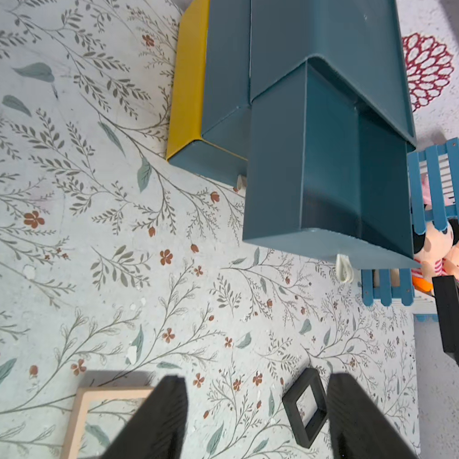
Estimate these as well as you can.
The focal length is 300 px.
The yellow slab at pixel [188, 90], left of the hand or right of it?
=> Left
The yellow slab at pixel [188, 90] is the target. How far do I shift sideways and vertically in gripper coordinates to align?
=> 0.086 m left, 0.055 m up
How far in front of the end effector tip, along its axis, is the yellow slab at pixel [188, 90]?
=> 0.303 m
